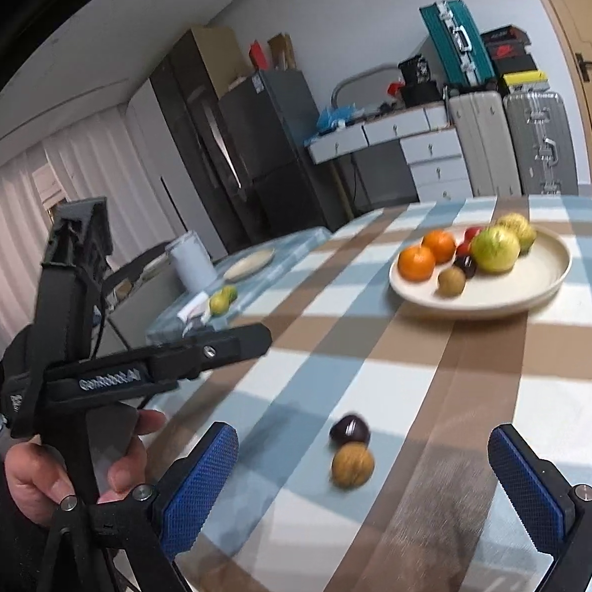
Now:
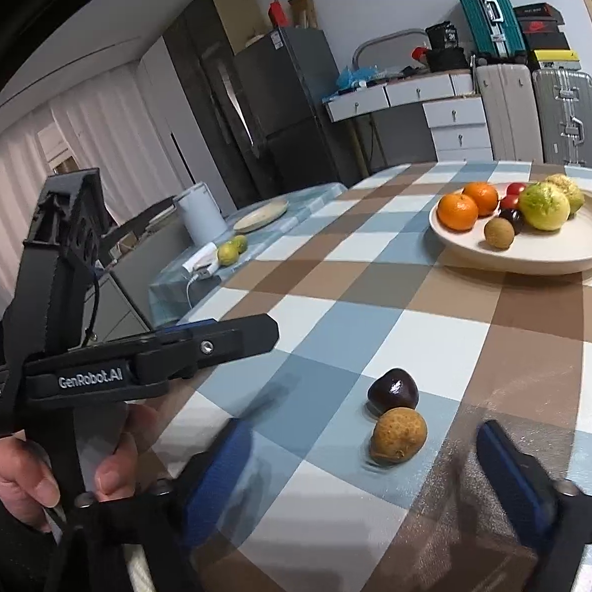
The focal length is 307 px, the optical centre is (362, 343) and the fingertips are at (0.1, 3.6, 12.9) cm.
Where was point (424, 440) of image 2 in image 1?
[372, 470]
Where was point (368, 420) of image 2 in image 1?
[331, 454]
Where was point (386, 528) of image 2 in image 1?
[345, 537]
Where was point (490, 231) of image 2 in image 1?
[443, 280]
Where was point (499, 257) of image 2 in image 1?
[448, 306]
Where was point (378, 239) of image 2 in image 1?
[349, 291]
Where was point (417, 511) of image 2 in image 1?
[369, 525]
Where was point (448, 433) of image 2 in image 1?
[394, 463]
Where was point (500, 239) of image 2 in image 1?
[451, 287]
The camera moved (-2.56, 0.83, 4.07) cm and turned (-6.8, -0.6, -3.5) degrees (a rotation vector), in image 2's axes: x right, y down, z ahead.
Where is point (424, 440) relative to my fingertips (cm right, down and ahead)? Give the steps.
In image 1: (372, 470)
Lens distortion: small
Without the rotation = (372, 470) rotated by (6.8, 0.6, 3.5) degrees = (368, 430)
Disparity in x = 368 - 424 = -56 px
Pixels from centre = 368 - 362 = 6 px
Depth = (focal length * move right - pixels from centre * move ahead) / disparity = (307 * (-2.56) - 6 * 4.07) / (-56) = (-785.92 - 24.42) / (-56) = -810.34 / (-56) = 14.5 cm
Right of the camera ≈ 3.1 cm
Down from the camera ≈ 4.8 cm
Offset = (right, down, depth) - fingertips = (3.1, 4.8, 14.5) - (0.1, 3.6, 12.9) = (3.0, 1.2, 1.6) cm
Between the fingers? maybe
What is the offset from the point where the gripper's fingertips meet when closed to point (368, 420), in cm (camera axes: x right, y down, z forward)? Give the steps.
In image 1: (331, 454)
Lens distortion: too large to triangulate
Estimated depth ≈ 16.9 cm
Right of the camera = (x - centre x) * depth / focal length = (368 - 362) * 16.9 / 307 = 0.3 cm
Down from the camera = (y - centre y) * depth / focal length = (420 - 343) * 16.9 / 307 = 4.2 cm
Offset = (right, down, depth) - fingertips = (0.3, 4.2, 16.9) - (0.1, 3.6, 12.9) = (0.2, 0.6, 4.0) cm
Between the fingers? no
